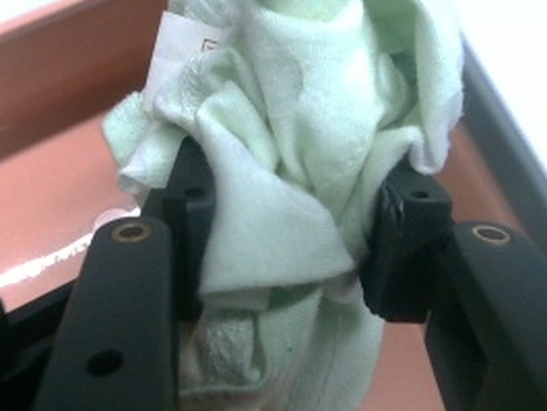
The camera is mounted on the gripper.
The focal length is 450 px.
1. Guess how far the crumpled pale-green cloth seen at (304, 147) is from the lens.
9.3 cm
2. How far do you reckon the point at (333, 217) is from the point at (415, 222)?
1.8 cm
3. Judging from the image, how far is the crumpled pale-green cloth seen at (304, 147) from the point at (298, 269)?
2.5 cm
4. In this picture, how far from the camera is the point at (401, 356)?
18.4 cm
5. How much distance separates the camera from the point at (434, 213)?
8.4 cm
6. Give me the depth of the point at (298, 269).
8.7 cm
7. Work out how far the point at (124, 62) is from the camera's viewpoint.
16.8 cm
